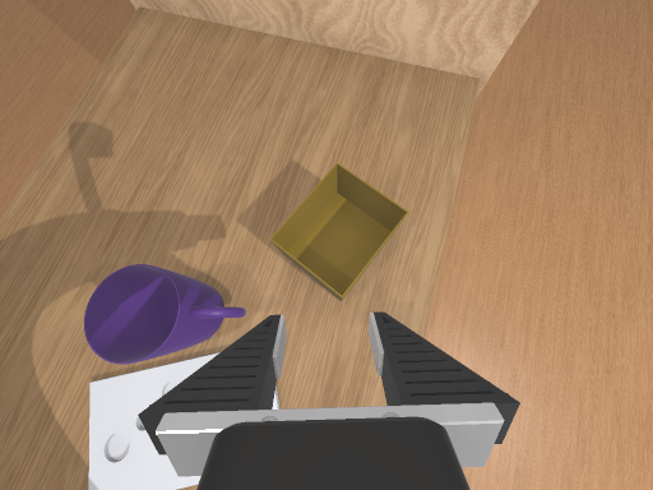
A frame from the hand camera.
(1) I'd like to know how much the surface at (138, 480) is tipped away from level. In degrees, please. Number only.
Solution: 0
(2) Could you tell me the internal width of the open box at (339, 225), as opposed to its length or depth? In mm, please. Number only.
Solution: 87
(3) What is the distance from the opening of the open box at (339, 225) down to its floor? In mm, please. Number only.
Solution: 67
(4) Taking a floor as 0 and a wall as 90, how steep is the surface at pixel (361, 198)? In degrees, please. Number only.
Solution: 90
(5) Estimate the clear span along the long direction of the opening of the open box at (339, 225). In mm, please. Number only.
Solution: 104
